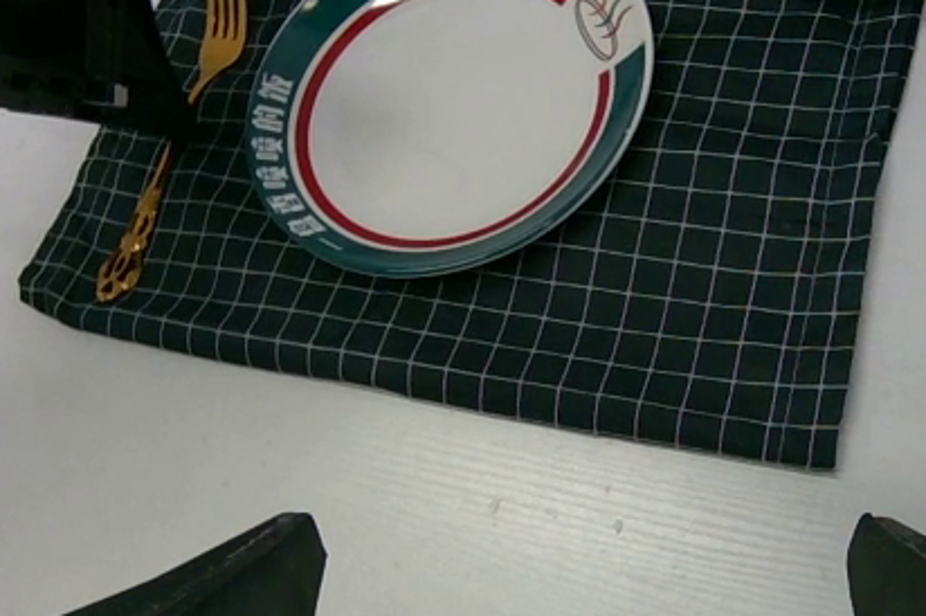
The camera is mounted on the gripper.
Prompt: Suppose the lens faces south horizontally: is the dark checked cloth seen at 684,315 more to the west or east of the image centre?
Response: West

Prompt: If I pad the canvas so the dark checked cloth seen at 684,315 ends up centred, which side needs the extra padding, right or left?
Response: Right

